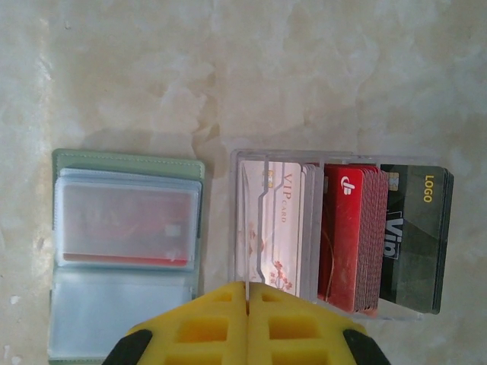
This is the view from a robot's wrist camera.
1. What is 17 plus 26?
17 plus 26 is 43.
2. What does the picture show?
A yellow gripper is in front of a clear box holding stacks of pale, red and dark cards, with an open grey-green card holder with clear sleeves to its left.
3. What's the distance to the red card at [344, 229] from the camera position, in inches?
Roughly 7.0 inches
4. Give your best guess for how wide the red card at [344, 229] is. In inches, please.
Roughly 1.4 inches
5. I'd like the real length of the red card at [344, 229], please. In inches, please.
Roughly 3.4 inches
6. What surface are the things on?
They are on a smooth, beige, marble-patterned surface.
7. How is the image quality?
The image is a little soft and grainy, but the main objects are easy to make out.
